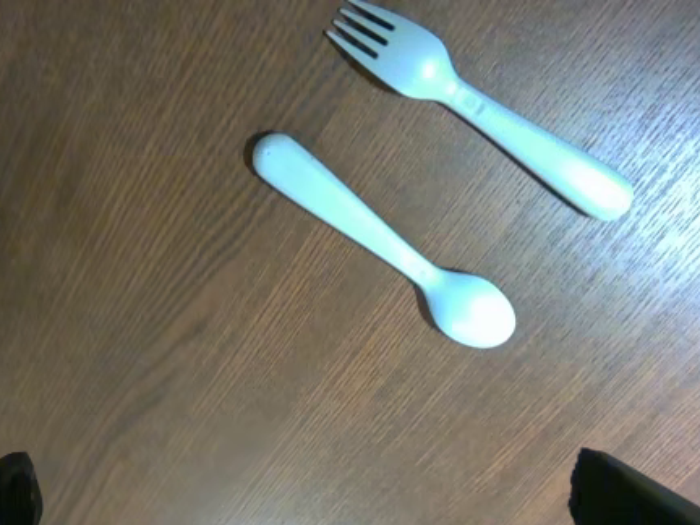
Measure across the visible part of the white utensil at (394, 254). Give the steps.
True span ≈ 15.5 cm
Edge pixels: (255, 154), (508, 337)
Span in the image = √((508 - 255)² + (337 - 154)²) = 312 px
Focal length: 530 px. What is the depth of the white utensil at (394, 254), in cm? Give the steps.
Distance from the camera = focal length × true span / span in the image = 530 × 15.5 / 312 = 26.3 cm
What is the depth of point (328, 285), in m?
0.27
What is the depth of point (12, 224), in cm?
25.5
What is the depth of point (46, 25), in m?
0.23
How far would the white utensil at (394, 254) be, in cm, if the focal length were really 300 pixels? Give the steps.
Distance from the camera = focal length × true span / span in the image = 300 × 15.5 / 312 = 14.9 cm
